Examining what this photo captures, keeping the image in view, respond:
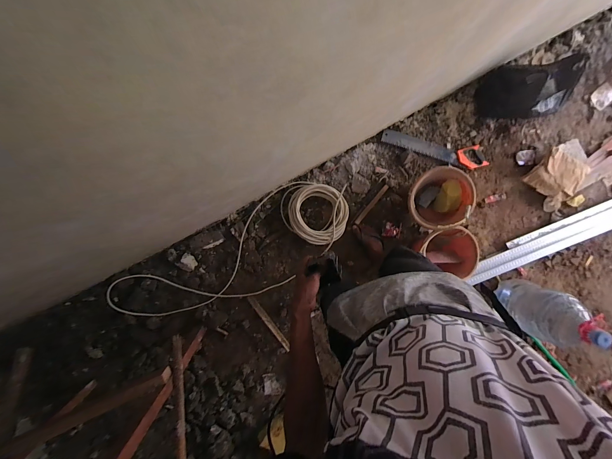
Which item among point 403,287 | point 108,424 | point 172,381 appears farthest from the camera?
point 108,424

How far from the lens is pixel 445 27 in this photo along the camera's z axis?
0.589 metres

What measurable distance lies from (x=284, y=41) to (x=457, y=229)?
1185 millimetres

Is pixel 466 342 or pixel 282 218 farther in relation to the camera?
pixel 282 218

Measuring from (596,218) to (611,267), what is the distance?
0.959 feet

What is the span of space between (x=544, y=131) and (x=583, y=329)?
1.024 m

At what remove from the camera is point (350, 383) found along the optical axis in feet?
1.250

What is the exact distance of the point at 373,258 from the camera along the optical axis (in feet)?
4.480

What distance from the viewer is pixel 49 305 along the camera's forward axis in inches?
45.49

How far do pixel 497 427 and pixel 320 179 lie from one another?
1246 millimetres

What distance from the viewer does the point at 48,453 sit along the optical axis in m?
1.121

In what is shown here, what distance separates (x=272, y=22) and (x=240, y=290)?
1221 mm

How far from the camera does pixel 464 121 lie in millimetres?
1418

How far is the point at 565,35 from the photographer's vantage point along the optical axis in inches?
54.79

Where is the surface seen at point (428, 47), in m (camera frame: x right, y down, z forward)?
(0.301, -0.448, 0.650)

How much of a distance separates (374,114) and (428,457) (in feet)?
3.258

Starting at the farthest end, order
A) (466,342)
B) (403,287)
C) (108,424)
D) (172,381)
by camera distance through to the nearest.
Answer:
(108,424) > (172,381) > (403,287) > (466,342)

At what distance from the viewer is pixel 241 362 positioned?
1327 millimetres

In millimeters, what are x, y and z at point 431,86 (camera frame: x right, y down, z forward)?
(501, -570, 1055)

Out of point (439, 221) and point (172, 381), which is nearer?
point (172, 381)

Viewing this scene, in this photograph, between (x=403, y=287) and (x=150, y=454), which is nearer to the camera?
(x=403, y=287)

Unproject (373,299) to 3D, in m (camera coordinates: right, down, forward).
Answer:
(0.139, 0.143, 0.543)

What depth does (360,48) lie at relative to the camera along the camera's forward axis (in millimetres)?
482
